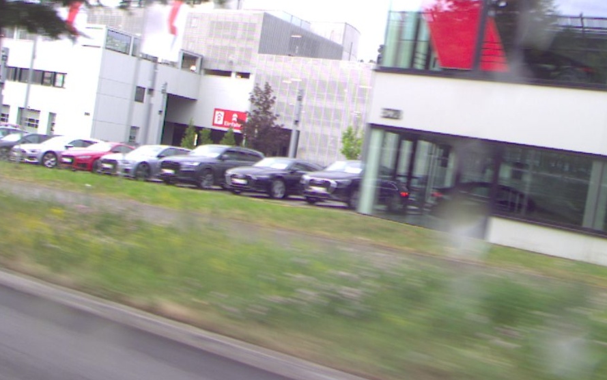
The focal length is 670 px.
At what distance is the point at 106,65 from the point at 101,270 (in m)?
66.3

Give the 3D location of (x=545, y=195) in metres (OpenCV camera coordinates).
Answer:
(7.54, 0.17, 20.47)

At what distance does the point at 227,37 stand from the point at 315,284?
74921mm

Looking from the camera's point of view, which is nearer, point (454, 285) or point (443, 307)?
point (443, 307)

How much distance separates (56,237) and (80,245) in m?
0.64

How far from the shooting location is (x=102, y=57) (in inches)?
2738

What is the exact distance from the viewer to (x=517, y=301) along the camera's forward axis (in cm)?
612

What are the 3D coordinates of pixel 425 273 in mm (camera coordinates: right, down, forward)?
(1511, 993, 8252)

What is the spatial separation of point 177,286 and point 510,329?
3343mm

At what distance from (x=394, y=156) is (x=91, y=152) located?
13490mm

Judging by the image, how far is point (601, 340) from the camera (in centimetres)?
553

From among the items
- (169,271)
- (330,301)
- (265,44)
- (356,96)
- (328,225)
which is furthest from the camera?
(265,44)

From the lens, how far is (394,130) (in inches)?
730

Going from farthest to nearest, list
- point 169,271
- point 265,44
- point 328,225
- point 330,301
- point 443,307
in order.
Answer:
1. point 265,44
2. point 328,225
3. point 169,271
4. point 330,301
5. point 443,307

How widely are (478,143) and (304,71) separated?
56711 millimetres

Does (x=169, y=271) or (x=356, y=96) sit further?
(x=356, y=96)

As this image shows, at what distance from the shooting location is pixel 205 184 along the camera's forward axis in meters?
24.2

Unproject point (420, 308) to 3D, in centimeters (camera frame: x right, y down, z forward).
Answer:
(119, 115, 673)

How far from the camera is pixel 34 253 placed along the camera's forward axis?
7923 millimetres

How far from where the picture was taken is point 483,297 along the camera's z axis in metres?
6.39

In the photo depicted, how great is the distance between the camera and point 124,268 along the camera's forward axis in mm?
7836

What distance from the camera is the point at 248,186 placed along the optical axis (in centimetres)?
2216

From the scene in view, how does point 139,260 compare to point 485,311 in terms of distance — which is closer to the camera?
point 485,311
